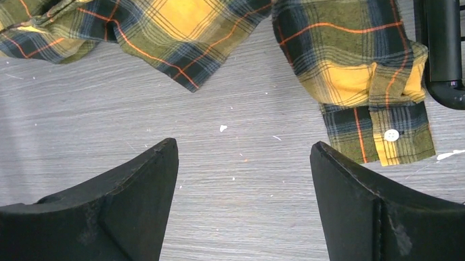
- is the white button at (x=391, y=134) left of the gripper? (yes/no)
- No
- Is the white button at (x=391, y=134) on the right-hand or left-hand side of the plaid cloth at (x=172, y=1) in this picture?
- Right
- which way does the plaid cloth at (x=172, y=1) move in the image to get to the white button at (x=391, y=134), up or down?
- Down
